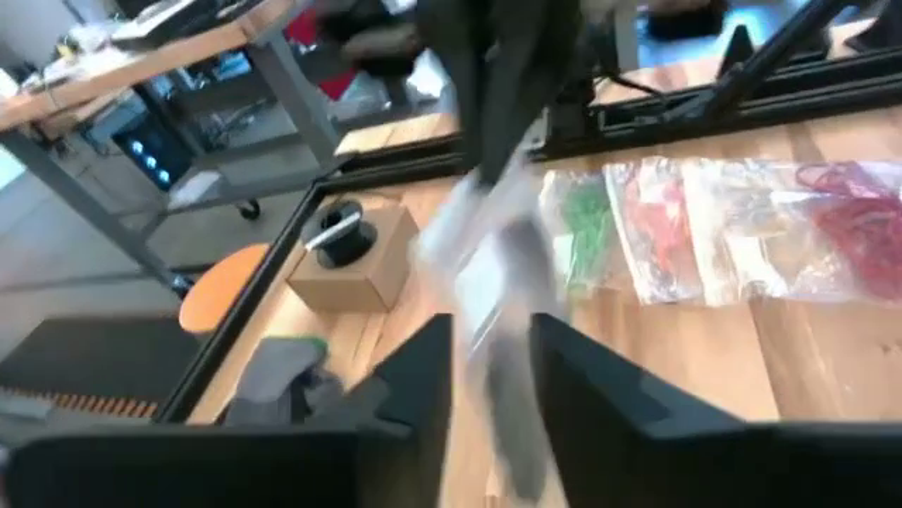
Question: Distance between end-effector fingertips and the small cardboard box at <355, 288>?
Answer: I'd put it at 34.8 centimeters.

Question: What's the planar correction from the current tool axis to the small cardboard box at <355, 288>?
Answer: The gripper should go 10.6 centimeters left and 12.3 centimeters down.

